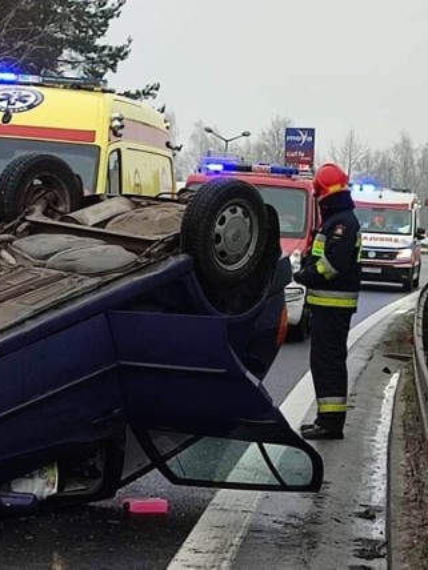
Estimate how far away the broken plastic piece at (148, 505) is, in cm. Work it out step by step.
Edges: (122, 506), (169, 506)
Real span ≈ 22.6 cm
Span in the image = 169 − 122 = 47 px
Focal length ≈ 1190 px
Depth = focal length × real span ÷ span in the image = 1190 × 22.6 ÷ 47 = 572.2 cm
